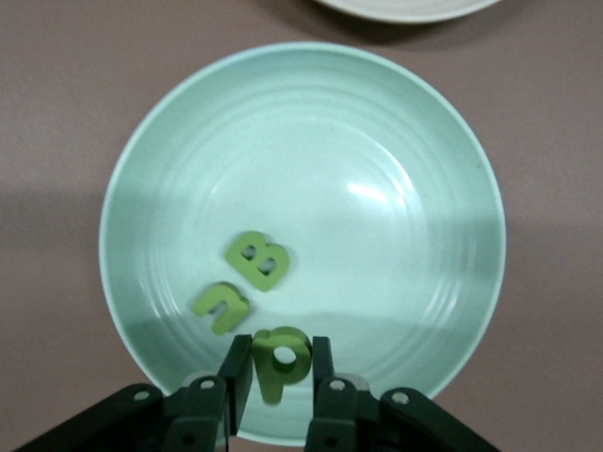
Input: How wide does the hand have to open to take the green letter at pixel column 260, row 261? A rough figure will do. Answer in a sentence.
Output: To fit around the green letter at pixel column 260, row 261, the fingers should spread 0.03 m.
